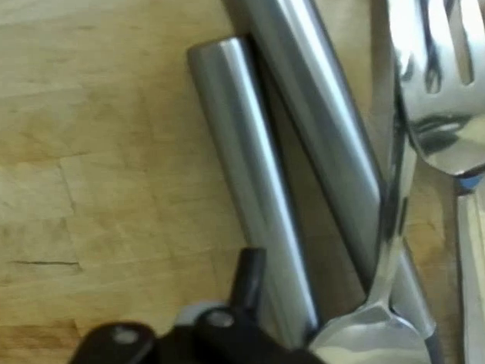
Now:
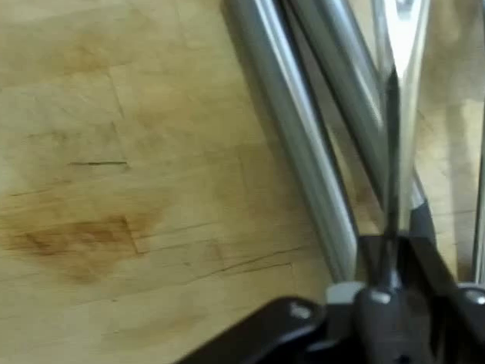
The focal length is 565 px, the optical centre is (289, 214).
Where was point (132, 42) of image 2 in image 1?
[88, 130]
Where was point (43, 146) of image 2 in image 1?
out of view
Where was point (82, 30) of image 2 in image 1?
[28, 115]
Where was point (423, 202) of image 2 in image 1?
[429, 334]
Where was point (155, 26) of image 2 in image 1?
[116, 114]
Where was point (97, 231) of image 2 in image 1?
[43, 337]
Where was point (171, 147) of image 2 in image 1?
[132, 249]
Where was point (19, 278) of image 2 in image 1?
out of view
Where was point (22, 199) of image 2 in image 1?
out of view
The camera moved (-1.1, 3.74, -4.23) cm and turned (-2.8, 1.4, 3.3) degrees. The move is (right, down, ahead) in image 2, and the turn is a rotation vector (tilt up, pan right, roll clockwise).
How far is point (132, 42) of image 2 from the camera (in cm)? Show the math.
Same point in image 1: (88, 130)
Lens distortion: small
Corrected for the turn = (88, 130) rotated by (2.8, -1.4, -3.3) degrees = (65, 113)
Parallax in y = 113 − 42 = 71 px
Pixels from centre = 113 − 214 = -101 px
Depth = (focal length × move down − pixels from centre × move ahead) / parallax = (565 × 3.74 − (-101) × (-4.23)) / 71 = (2113.1 − 427.23) / 71 = 1685.87 / 71 = 23.7 cm
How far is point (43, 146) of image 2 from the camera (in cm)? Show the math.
Same point in image 1: out of view, so can't triangulate
Depth by eye ≈ 25.5 cm
